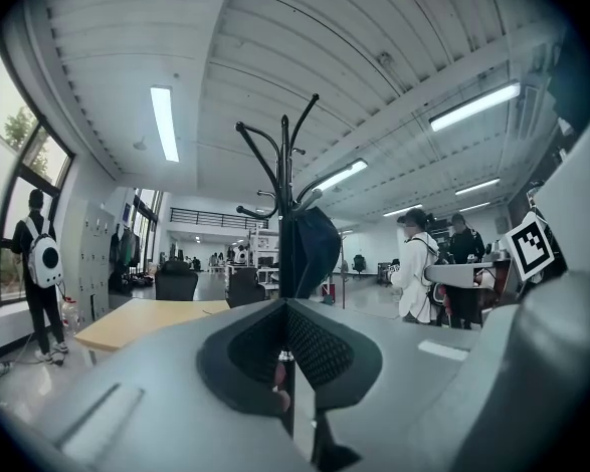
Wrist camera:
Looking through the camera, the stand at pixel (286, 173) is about 0.417 meters away.
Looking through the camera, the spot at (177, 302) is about 1.189 meters away.
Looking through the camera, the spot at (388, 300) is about 3.346 meters away.
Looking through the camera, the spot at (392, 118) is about 1.305 meters away.
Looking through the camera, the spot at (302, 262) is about 0.365 meters away.
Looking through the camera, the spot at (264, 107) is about 1.344 meters away.
